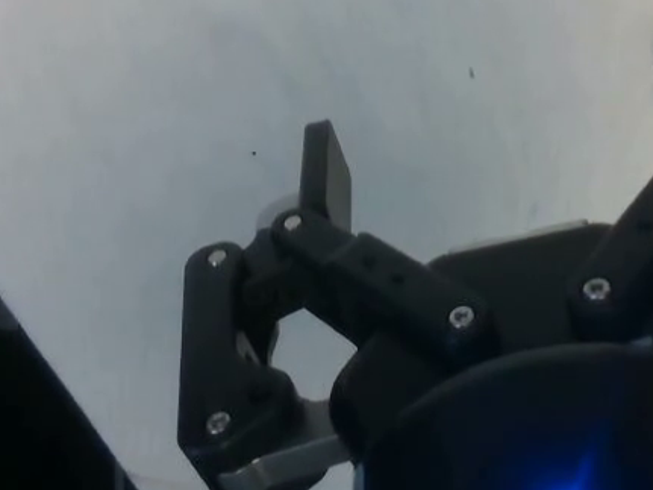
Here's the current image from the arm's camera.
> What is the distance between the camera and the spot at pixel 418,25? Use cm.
Around 39.2 centimeters.
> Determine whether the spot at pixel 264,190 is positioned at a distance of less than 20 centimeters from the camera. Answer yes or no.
no
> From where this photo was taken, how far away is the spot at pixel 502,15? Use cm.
38.4 centimeters.
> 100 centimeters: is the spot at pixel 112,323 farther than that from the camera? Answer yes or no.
no
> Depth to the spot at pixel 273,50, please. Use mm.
The depth is 411 millimeters.
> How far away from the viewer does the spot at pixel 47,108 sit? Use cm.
Close to 44.9 centimeters.
